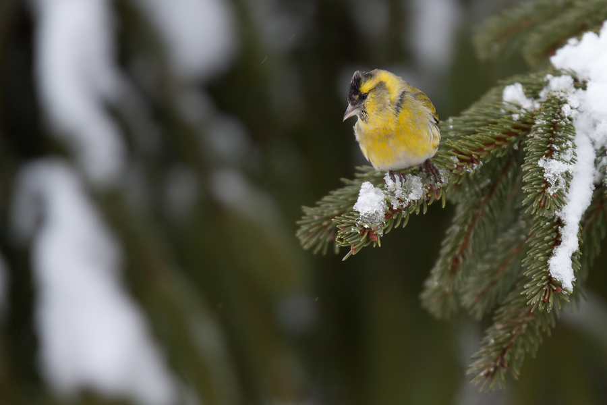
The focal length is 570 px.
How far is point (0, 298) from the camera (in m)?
0.411
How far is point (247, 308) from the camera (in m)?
0.436
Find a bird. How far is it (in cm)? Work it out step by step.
Pixel: (393, 123)
Endpoints: (358, 70), (435, 179)
Span in pixels = √((435 - 358)² + (179 - 70)²) = 133 px
Real span ≈ 8.5 cm
Distance from the camera = focal length · real span / span in pixels = 570 · 8.5 / 133 = 36.4 cm
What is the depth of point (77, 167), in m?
0.427
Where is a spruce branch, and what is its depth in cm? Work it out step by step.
Pixel: (470, 236)
Endpoints: (429, 310), (514, 158)
Span in pixels = √((514 - 429)² + (310 - 158)²) = 174 px
Real span ≈ 10.3 cm
Distance from the camera = focal length · real span / span in pixels = 570 · 10.3 / 174 = 33.7 cm
